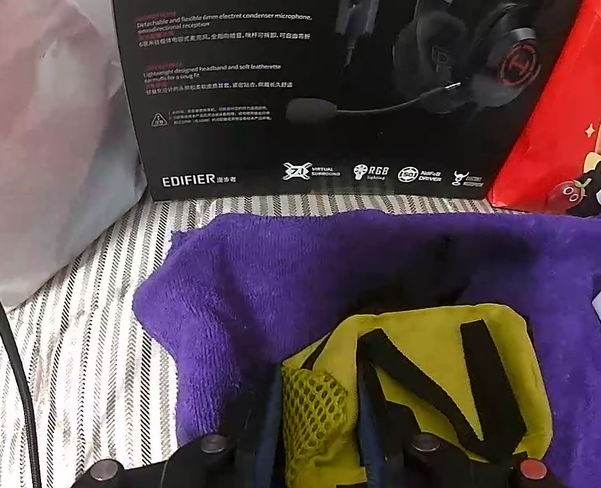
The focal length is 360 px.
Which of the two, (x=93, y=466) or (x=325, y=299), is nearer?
(x=93, y=466)

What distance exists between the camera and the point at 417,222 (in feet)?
0.478

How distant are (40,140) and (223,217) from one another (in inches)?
3.41

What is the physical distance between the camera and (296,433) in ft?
0.320

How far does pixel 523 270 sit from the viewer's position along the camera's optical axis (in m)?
0.166

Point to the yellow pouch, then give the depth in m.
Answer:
[416,391], 0.112 m

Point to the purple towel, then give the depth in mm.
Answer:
(299, 275), 136 mm

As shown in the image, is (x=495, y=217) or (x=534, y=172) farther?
(x=534, y=172)

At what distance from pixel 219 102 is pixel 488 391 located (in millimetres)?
161

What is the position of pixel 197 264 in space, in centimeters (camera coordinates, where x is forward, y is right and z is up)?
(12.6, -3.7, -0.7)

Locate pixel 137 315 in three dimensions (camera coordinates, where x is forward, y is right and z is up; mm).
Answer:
(128, -64, -27)

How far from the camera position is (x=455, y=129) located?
0.172 meters

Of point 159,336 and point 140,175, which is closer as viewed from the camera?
point 159,336

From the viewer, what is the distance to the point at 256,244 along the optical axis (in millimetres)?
135

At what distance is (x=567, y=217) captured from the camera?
6.46 inches

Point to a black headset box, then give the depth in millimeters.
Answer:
[322,52], 136 millimeters

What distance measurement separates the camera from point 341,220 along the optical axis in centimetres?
14.2

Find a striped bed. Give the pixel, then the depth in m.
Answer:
[88,394], 0.126 m

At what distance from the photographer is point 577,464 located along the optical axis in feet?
0.353

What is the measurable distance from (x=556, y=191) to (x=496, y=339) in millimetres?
134

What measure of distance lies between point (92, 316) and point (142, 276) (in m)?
0.032
